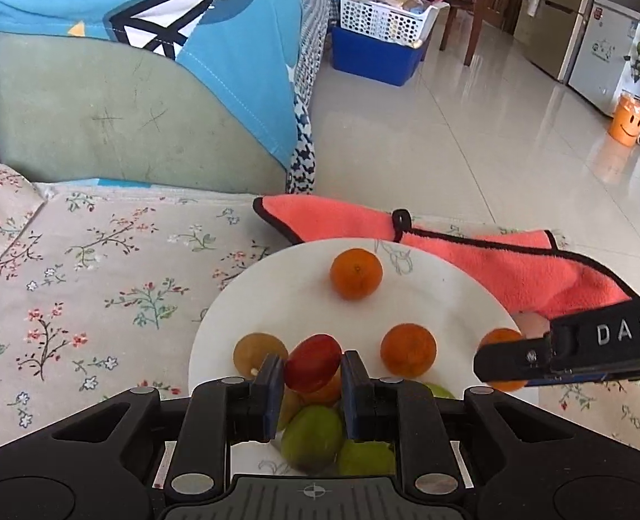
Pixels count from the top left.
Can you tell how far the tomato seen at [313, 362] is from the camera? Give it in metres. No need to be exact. 0.15 metres.
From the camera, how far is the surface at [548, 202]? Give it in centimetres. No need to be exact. 110 centimetres.
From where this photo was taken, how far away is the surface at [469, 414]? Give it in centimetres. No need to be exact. 9 centimetres.
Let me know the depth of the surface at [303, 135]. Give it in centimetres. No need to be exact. 45 centimetres.
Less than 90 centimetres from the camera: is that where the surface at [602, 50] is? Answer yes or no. No.
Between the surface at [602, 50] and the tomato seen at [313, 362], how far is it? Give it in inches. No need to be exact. 114 inches.
